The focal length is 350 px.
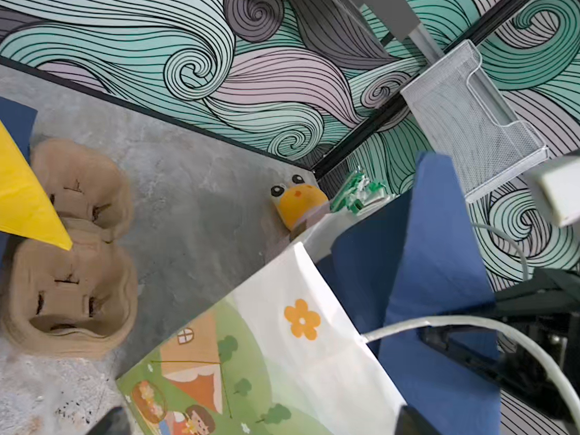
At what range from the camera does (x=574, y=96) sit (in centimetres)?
69.5

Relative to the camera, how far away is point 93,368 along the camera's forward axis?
337 millimetres

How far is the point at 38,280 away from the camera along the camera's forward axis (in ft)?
1.000

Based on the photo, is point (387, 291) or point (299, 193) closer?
point (387, 291)

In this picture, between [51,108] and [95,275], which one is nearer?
[95,275]

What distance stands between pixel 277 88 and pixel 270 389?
0.615 metres

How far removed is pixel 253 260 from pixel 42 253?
34.1 cm

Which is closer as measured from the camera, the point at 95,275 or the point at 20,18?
the point at 95,275

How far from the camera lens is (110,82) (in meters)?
0.569

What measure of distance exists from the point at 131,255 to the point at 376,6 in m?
0.437

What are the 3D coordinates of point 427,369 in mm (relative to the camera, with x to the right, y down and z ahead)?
(90, 95, 240)

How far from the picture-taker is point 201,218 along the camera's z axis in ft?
1.833

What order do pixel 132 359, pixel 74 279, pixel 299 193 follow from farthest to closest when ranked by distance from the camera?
1. pixel 299 193
2. pixel 132 359
3. pixel 74 279

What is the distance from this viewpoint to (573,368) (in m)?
0.200

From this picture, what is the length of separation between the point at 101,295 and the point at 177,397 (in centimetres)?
12.6

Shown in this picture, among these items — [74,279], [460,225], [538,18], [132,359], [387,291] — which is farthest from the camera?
[538,18]

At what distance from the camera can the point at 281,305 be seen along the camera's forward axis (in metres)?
0.226

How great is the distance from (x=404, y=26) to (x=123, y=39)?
42.2 cm

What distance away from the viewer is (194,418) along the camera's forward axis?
0.973 ft

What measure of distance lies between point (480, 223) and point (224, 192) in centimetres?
54.3

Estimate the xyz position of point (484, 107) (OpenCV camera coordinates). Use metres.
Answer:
(0.365, -0.195, 0.695)

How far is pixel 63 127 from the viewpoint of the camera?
0.460m

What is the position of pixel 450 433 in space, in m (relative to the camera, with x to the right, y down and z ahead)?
(0.106, 0.135, 0.240)
